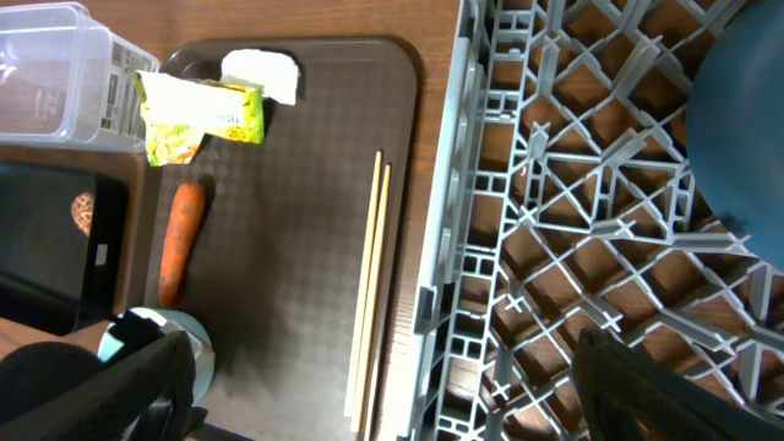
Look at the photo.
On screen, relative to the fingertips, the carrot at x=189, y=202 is higher.
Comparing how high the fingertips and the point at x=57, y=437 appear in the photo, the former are higher.
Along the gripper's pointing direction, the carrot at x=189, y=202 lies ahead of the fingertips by 29.8 cm.
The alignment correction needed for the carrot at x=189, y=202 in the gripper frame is 20.3 cm to the left and 8.0 cm down.
